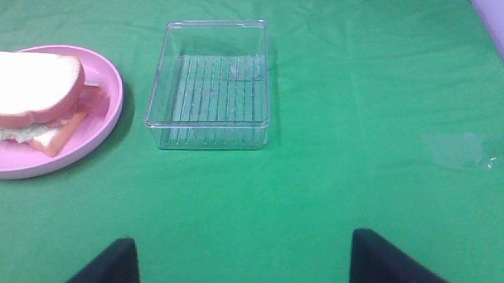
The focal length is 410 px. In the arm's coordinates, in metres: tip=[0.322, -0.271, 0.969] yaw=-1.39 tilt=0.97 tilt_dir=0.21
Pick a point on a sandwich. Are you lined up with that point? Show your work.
Sandwich: at (26, 95)
Going straight down, the gripper lands: below the picture
Gap right in the picture: about -0.228 m
Gap up in the picture: about 0.265 m
Picture right, in the arm's axes = (cos(yaw), sin(yaw)) = (cos(-1.39), sin(-1.39)) = (0.180, -0.984)
Picture up, in the arm's axes = (-sin(yaw), cos(yaw)) = (0.984, 0.180)
Move = gap right * picture right + gap up * picture up = -0.228 * (0.180, -0.984) + 0.265 * (0.984, 0.180) = (0.220, 0.272) m
New position = tip + move = (0.322, -0.271) + (0.220, 0.272) = (0.542, 0.001) m
Distance to move = sqrt(0.220^2 + 0.272^2) = 0.350 m
Lined up (within 0.02 m)? 0.350 >= 0.02, so no
